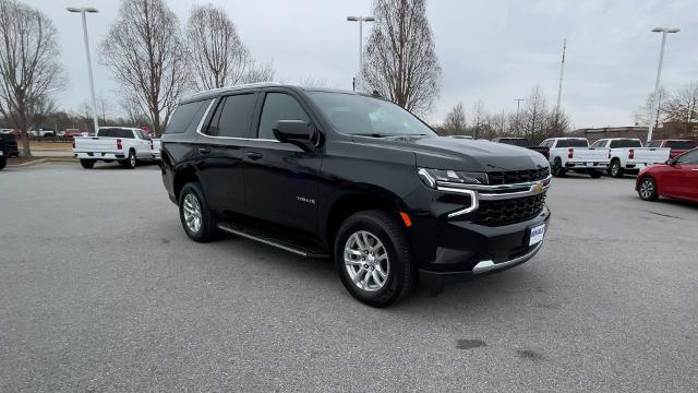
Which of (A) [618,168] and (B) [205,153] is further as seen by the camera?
(A) [618,168]

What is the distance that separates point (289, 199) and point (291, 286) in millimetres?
863

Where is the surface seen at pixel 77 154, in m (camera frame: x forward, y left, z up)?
(17.38, 11.66, 1.81)

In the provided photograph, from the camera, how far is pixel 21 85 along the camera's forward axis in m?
22.0

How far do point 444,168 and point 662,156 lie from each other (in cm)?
1823

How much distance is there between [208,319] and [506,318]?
2.44m

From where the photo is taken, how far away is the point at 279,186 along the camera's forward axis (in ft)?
13.4

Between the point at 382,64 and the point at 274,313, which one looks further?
the point at 382,64

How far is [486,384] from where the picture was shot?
8.06 ft

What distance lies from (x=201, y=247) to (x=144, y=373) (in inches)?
115

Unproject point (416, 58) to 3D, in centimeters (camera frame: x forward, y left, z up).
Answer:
(2586, -430, 883)

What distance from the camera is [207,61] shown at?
2641cm

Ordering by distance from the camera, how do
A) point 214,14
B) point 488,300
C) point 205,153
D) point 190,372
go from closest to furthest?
1. point 190,372
2. point 488,300
3. point 205,153
4. point 214,14

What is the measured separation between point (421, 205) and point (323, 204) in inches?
39.8

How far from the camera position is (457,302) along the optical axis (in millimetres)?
3629

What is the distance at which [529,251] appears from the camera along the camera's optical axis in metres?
3.47

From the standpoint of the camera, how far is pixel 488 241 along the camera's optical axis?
303 centimetres

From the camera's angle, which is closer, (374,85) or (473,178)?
(473,178)

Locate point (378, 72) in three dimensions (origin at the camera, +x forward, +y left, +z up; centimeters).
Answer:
(2652, -197, 813)

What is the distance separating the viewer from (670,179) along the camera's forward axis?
31.0 feet

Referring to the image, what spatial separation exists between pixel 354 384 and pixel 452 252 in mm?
1179

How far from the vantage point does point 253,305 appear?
3553 millimetres

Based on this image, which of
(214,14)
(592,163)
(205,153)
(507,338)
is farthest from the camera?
(214,14)
